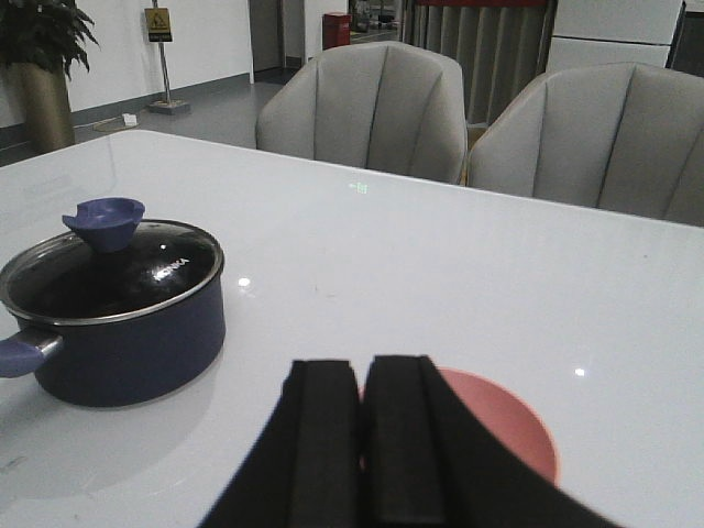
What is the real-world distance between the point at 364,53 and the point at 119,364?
3.290ft

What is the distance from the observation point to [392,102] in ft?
3.97

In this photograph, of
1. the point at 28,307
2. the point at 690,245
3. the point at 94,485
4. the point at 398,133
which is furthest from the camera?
the point at 398,133

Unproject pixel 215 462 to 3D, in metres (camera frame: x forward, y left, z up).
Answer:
(0.385, 0.095, -0.149)

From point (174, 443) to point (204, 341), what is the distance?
3.33 inches

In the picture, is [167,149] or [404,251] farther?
[167,149]

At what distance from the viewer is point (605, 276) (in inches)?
24.91

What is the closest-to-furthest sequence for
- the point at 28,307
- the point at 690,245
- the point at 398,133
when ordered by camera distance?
the point at 28,307 → the point at 690,245 → the point at 398,133

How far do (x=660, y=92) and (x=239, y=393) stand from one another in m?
0.95

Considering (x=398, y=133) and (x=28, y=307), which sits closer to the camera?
(x=28, y=307)

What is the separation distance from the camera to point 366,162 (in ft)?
4.19

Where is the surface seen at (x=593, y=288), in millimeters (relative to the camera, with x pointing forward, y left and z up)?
(610, -274, -42)

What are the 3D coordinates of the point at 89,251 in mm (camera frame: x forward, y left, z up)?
(448, 213, 0)

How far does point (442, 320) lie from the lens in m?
0.55

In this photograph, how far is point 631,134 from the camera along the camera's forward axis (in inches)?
40.29

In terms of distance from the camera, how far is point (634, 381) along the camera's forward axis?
18.66 inches

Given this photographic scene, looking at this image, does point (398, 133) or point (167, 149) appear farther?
point (398, 133)

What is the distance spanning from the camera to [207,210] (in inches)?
31.01

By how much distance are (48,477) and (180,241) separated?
20.5 cm

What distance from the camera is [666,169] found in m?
0.98

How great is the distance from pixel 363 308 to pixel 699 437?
30.4 centimetres

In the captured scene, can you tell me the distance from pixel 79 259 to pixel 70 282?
3.0 centimetres

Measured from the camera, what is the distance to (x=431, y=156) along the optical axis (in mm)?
1123
